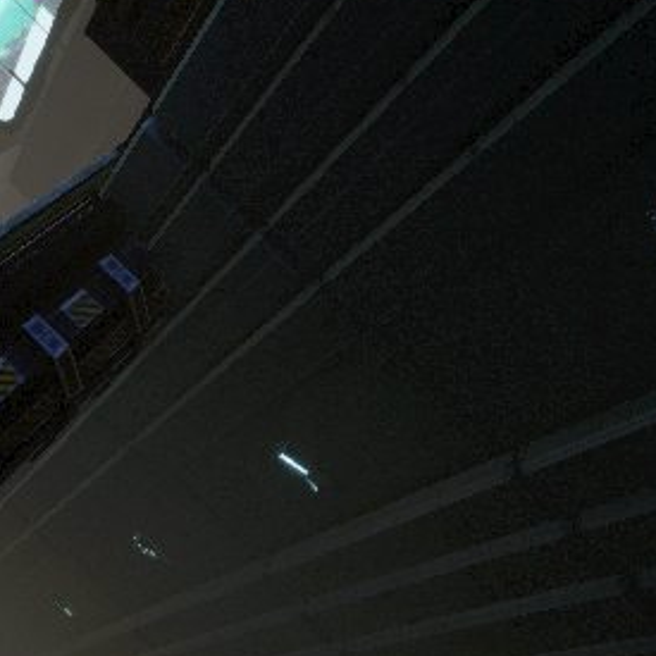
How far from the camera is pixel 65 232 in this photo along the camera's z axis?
9056mm

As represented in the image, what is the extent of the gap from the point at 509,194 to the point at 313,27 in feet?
8.14

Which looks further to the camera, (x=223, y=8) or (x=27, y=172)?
(x=27, y=172)

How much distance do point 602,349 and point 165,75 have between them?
568 cm

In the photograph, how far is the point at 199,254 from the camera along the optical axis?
378 inches

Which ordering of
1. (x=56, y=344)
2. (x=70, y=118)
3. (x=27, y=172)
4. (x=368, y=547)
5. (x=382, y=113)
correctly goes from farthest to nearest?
1. (x=27, y=172)
2. (x=70, y=118)
3. (x=368, y=547)
4. (x=56, y=344)
5. (x=382, y=113)

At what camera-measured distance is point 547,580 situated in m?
10.4

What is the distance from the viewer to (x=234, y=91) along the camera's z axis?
7.82 meters

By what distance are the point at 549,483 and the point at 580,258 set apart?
2967 mm

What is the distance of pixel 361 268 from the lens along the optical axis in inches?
337

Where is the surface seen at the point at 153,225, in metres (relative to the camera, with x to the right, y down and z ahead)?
(-2.31, -1.39, 9.82)

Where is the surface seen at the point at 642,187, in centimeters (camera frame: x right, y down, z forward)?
(274, -128, 685)

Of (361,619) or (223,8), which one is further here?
(361,619)

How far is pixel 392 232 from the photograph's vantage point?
8.06 meters

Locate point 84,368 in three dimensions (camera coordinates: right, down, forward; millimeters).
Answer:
(-2939, 449, 9086)

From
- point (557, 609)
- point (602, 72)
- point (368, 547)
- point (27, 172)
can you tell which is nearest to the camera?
point (602, 72)

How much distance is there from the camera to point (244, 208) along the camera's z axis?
8973mm

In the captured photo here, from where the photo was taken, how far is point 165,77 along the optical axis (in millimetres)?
8641

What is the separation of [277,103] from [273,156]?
0.64m

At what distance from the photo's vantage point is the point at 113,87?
24488 millimetres

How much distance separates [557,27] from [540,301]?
292 cm

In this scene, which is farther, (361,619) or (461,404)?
(361,619)

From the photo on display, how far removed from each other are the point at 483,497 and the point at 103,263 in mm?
5518
